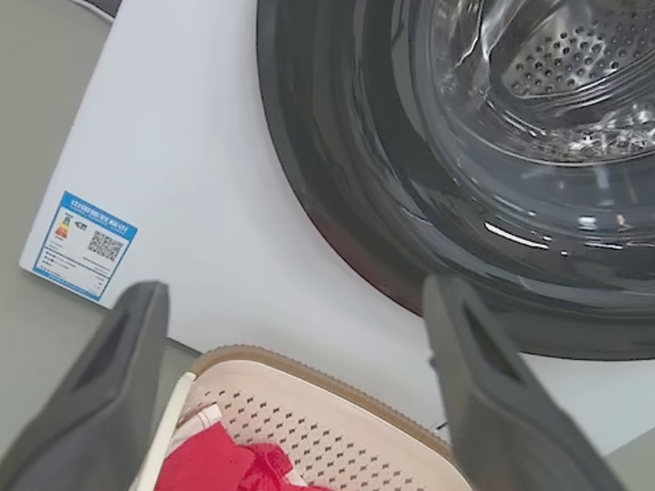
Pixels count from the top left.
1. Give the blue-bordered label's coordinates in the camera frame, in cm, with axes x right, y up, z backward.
[-18.2, 1.0, -54.4]
